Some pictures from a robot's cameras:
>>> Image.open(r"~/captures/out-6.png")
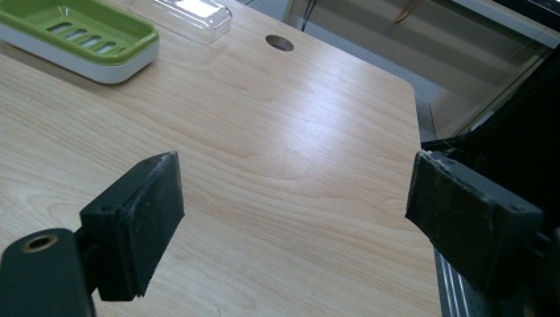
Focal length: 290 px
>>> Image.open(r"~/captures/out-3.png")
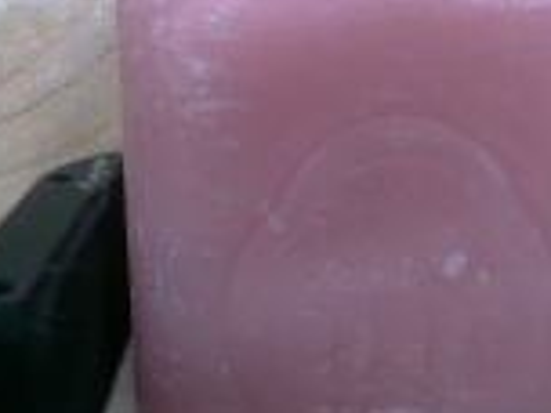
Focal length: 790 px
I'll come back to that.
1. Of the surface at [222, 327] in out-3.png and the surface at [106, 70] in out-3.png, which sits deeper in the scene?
The surface at [106, 70] in out-3.png.
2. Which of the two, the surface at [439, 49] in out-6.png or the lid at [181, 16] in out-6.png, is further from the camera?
The surface at [439, 49] in out-6.png is more distant.
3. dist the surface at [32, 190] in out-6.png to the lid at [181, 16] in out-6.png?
28.7 cm or so.
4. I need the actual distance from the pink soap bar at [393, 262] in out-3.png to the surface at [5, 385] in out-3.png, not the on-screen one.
About 3.5 cm apart.
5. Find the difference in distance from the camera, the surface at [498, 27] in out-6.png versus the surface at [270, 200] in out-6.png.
The surface at [498, 27] in out-6.png is farther by 91.4 cm.
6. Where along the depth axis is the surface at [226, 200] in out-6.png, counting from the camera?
Its depth is about 24.1 cm.
